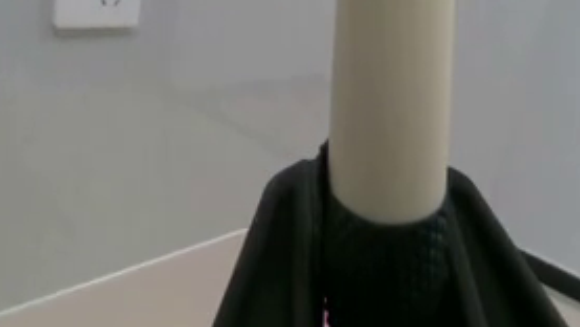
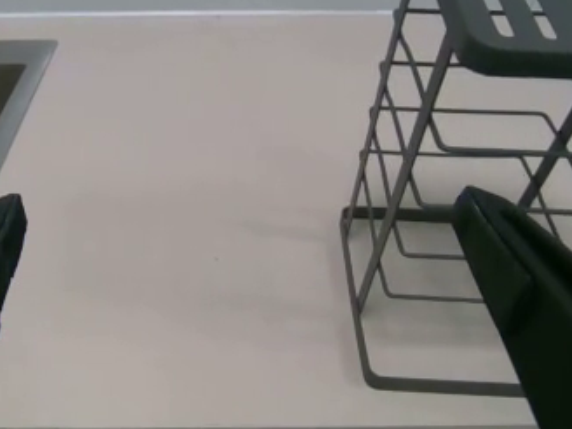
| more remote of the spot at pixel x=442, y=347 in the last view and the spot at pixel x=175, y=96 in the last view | The spot at pixel x=175, y=96 in the last view. |
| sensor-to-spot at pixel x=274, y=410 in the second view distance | 12.4 inches. |
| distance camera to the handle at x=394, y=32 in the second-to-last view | 3.4 inches. |
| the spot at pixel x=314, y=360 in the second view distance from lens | 13.6 inches. |
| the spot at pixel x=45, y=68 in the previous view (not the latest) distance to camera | 18.8 inches. |
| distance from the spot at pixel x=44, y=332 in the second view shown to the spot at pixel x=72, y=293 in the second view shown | 1.3 inches. |
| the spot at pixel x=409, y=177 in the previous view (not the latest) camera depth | 3.5 inches. |
